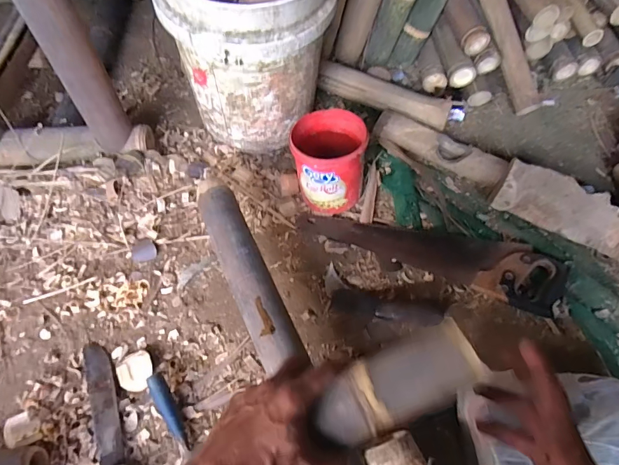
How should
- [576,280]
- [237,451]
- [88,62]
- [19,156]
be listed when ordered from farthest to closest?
[19,156]
[576,280]
[88,62]
[237,451]

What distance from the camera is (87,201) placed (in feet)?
2.54

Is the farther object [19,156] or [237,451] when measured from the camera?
[19,156]

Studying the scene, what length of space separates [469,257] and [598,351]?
25.6cm

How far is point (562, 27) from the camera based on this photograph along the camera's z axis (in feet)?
3.21

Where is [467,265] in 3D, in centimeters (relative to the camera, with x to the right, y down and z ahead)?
(30.2, 6.3, 75.1)

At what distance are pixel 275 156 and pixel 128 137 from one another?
30.5 cm

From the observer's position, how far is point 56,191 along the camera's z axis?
2.559ft

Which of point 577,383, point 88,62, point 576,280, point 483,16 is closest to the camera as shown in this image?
point 577,383

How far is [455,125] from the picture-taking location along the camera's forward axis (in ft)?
3.09

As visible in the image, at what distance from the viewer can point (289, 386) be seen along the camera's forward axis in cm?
32.8

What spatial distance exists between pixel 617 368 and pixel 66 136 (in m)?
1.10

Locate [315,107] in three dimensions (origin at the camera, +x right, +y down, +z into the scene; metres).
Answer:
(0.016, -0.304, 0.955)

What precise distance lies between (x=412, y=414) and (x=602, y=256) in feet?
2.14

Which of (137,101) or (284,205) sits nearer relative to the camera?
(284,205)

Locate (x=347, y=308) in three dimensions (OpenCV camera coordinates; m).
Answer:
(0.068, 0.137, 0.708)

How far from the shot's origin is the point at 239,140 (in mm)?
853

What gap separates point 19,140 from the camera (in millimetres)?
803

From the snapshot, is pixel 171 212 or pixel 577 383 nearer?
pixel 577 383

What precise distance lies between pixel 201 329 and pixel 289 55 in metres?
0.49

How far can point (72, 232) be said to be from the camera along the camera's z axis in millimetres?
770

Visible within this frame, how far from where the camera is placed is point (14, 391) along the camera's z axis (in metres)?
0.64

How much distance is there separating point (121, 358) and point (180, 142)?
0.47 metres
